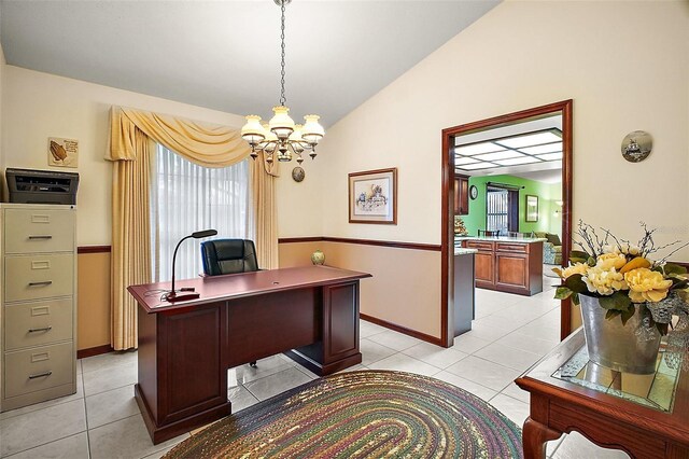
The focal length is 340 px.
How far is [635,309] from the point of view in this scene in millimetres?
1068

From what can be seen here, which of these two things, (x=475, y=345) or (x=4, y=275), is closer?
(x=4, y=275)

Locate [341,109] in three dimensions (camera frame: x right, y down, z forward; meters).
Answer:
(-0.03, -1.53, 4.29)

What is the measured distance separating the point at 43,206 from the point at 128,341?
1476 millimetres

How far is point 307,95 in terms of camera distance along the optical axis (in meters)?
3.83

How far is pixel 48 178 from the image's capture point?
2.54m

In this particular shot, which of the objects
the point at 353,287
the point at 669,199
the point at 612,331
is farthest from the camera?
the point at 353,287

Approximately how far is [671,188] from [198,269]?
4.12m

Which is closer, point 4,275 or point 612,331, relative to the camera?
point 612,331

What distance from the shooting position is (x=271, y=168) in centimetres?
421

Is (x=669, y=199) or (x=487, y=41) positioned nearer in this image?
(x=669, y=199)

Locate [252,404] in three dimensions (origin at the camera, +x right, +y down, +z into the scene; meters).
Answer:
(-0.64, 1.22, 2.34)

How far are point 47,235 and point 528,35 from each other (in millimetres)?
4010

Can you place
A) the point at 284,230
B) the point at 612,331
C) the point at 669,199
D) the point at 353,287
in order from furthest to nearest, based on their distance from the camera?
1. the point at 284,230
2. the point at 353,287
3. the point at 669,199
4. the point at 612,331

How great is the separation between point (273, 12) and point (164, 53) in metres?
1.04

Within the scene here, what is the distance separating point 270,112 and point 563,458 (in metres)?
4.04

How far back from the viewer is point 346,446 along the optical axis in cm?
190

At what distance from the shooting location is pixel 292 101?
3918mm

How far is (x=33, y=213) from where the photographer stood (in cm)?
239

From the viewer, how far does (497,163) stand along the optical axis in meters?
6.75

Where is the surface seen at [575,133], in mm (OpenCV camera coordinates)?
(1736, -724, 2523)

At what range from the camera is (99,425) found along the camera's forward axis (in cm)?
210

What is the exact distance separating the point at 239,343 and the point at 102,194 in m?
2.06
